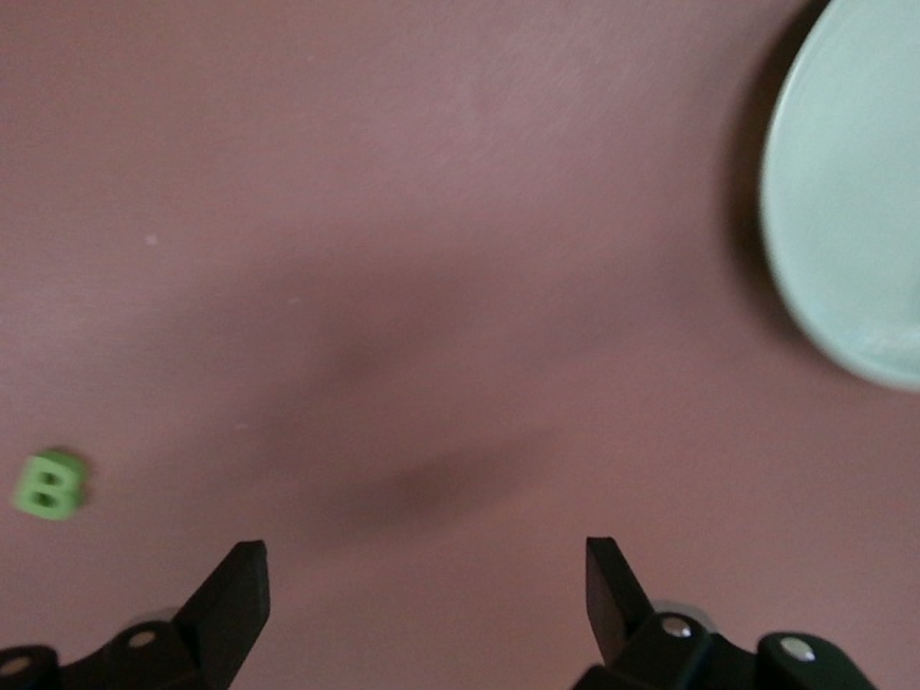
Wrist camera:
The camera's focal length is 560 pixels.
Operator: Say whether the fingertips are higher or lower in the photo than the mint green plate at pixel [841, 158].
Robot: The fingertips are lower in the photo.
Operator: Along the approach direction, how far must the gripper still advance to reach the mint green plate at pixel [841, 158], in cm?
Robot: 9.3 cm from the fingertips.
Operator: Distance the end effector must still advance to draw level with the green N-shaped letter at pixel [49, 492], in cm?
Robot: Roughly 9.9 cm ahead of the tips.
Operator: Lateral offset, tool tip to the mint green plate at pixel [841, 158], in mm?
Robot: Should be 178 mm to the right.
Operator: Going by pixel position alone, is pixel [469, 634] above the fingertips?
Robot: No.
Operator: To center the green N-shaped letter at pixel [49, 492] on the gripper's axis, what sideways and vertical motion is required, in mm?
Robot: Move the gripper 186 mm to the left and 21 mm down.
